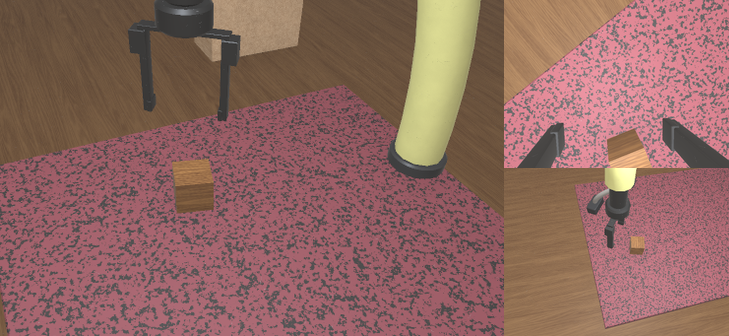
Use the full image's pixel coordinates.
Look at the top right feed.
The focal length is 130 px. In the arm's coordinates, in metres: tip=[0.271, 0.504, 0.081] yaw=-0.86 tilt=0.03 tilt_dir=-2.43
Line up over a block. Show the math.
Block: at (629, 159)
Where the gripper would land: (608, 101)
Gap right in the image ≈ 0.023 m
Gap up in the image ≈ -0.064 m
Image right, in the arm's axes = (cos(yaw), sin(yaw)) = (cos(-0.86), sin(-0.86)) = (0.652, -0.758)
Image up, in the arm's axes = (-sin(yaw), cos(yaw)) = (0.758, 0.652)
Move = gap right · image right + gap up · image up = 0.023 · (0.652, -0.758) + (-0.064) · (0.758, 0.652) = (-0.034, -0.059) m
Goal = tip + move = (0.271, 0.504) + (-0.034, -0.059) = (0.237, 0.445) m
Length of the move = √((-0.034)² + (-0.059)²) = 0.068 m
Already lined up (within 0.02 m)? 0.068 ≥ 0.02, so no
